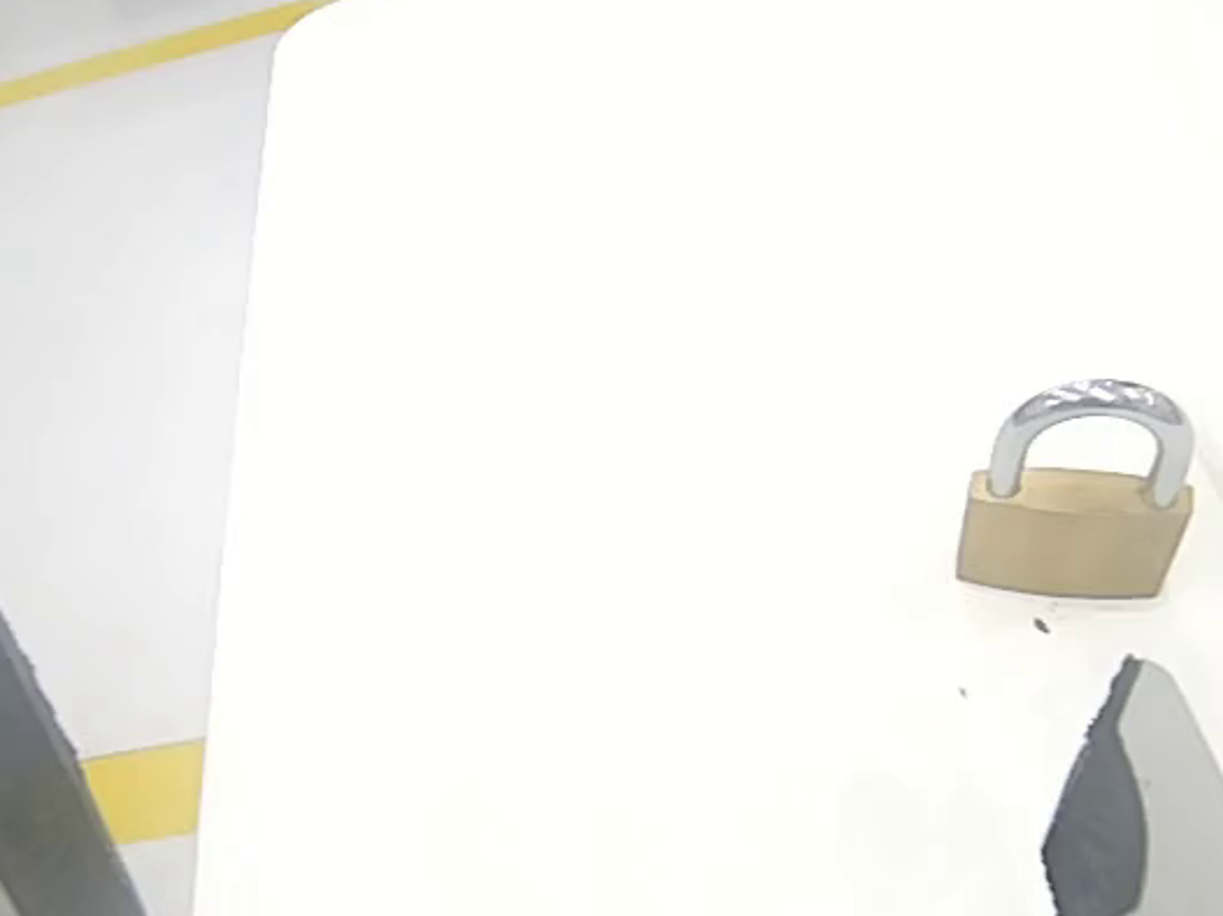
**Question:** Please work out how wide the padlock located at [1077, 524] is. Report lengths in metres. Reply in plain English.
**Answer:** Width-wise, the padlock located at [1077, 524] comes in at 0.045 metres.

